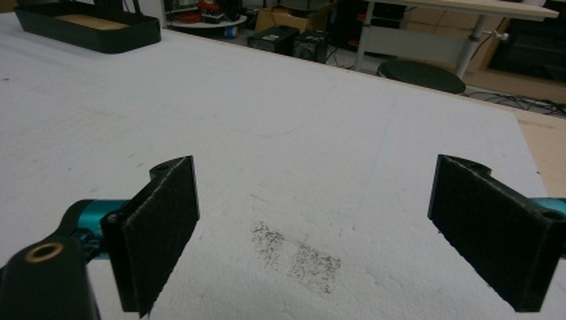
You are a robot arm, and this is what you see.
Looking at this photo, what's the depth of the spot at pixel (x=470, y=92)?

83.2 inches

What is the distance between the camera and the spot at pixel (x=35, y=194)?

6.8 inches

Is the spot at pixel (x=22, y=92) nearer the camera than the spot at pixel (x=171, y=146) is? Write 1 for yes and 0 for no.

0

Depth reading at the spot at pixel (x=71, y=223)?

2.7 inches

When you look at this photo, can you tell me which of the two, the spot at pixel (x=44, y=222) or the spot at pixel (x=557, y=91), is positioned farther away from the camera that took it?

the spot at pixel (x=557, y=91)

